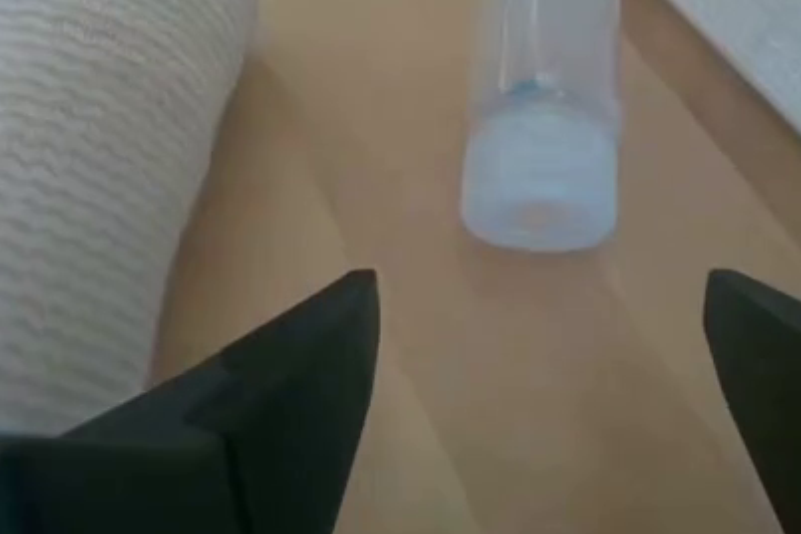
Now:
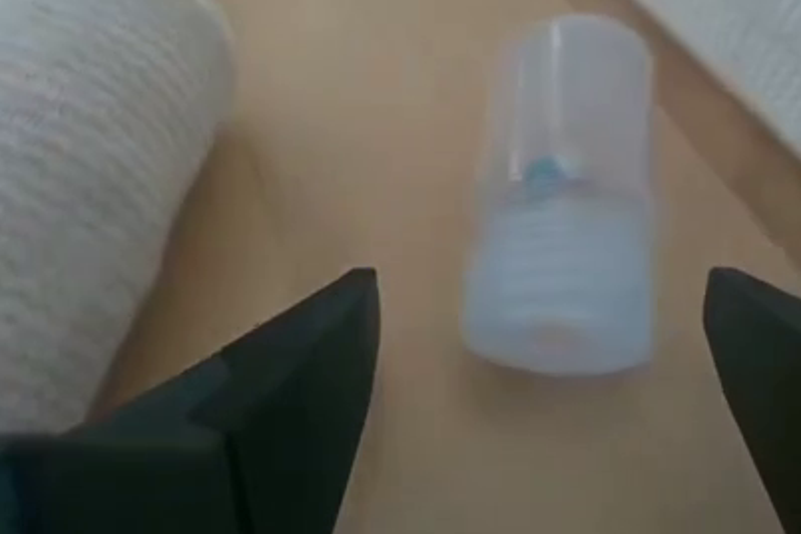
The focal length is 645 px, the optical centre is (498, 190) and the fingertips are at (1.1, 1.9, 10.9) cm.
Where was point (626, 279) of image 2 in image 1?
[595, 173]
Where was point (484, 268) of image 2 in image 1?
[480, 164]
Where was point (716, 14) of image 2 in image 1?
out of view
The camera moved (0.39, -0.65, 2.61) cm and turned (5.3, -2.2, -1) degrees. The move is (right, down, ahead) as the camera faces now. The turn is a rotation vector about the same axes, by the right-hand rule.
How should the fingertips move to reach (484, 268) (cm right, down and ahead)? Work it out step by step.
Same point in image 1: (480, 164)
Lens distortion: small
With the camera's turn undone = (480, 164) rotated by (-5.3, 2.2, 1) degrees = (505, 224)
Shift in y = 224 − 268 = -44 px
Pixels from centre = 224 − 190 = 34 px
Depth = (focal length × move down − pixels from centre × move ahead) / shift = (645 × (-0.65) − 34 × 2.61) / (-44) = (-419.25 − 88.74) / (-44) = -507.99 / (-44) = 11.5 cm
Right of the camera = (x − centre x) × depth / focal length = (484 − 498) × 11.5 / 645 = -0.2 cm
Down from the camera = (y − centre y) × depth / focal length = (268 − 190) × 11.5 / 645 = 1.4 cm
Offset = (right, down, depth) − fingertips = (-0.2, 1.4, 11.5) − (1.1, 1.9, 10.9) = (-1.3, -0.5, 0.6) cm
Between the fingers? maybe
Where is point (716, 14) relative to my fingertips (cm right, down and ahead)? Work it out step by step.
Same point in image 1: out of view, so can't triangulate
Estimated depth ≈ 17.0 cm
Right of the camera = (x − centre x) × depth / focal length = (716 − 498) × 17.0 / 645 = 5.7 cm
Down from the camera = (y − centre y) × depth / focal length = (14 − 190) × 17.0 / 645 = -4.6 cm
Offset = (right, down, depth) − fingertips = (5.7, -4.6, 17.0) − (1.1, 1.9, 10.9) = (4.6, -6.5, 6.1) cm
Between the fingers? no
